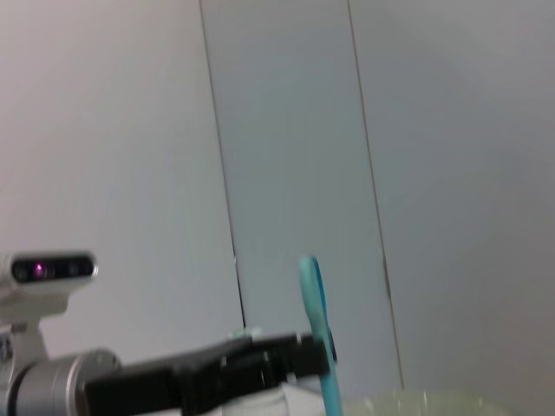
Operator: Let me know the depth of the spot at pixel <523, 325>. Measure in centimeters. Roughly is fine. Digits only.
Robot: 50
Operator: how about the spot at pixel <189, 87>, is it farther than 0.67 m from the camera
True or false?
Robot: True
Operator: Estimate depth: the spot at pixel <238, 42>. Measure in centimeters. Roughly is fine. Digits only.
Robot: 88
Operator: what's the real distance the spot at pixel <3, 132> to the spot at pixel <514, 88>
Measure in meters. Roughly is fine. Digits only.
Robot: 0.70
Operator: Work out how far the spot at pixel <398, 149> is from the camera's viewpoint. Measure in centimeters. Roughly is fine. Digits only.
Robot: 61
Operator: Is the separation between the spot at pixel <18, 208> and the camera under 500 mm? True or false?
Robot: False
